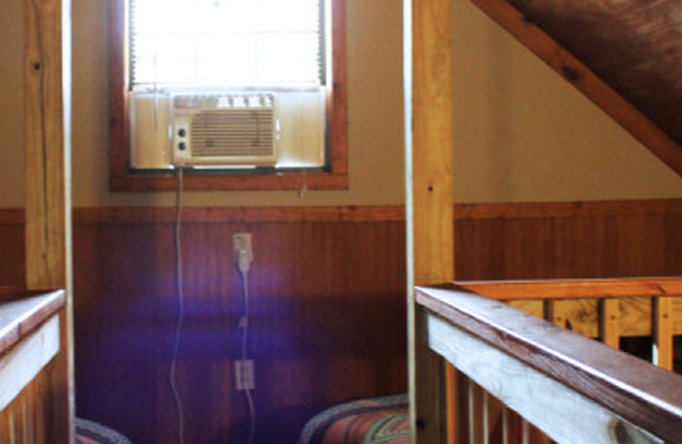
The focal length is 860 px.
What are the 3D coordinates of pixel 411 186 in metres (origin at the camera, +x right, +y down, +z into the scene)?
(0.18, -0.09, 2.26)

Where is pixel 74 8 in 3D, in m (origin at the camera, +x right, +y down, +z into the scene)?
(-1.19, -0.95, 3.64)

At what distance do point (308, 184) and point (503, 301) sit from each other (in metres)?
1.83

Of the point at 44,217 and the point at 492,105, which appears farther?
the point at 492,105

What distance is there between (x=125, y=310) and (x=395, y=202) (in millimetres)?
1299

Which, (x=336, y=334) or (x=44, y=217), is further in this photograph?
(x=336, y=334)

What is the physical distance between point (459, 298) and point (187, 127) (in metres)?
2.04

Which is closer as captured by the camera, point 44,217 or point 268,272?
point 44,217

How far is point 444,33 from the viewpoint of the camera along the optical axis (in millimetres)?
2221

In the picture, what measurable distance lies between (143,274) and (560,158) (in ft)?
6.37

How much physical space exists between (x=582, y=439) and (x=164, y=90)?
278 centimetres

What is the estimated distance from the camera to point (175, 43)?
12.4 feet

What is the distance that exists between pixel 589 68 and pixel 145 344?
2322 mm

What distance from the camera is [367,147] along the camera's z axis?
3.89 metres

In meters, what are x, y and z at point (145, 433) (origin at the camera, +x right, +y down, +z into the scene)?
(-0.88, 0.94, 3.81)

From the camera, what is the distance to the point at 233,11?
383cm

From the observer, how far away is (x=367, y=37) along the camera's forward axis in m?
3.86

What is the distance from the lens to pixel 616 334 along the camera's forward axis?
2.21 meters

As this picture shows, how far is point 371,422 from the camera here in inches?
127

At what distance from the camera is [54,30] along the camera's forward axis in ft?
6.70

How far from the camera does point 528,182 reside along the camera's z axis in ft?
13.2
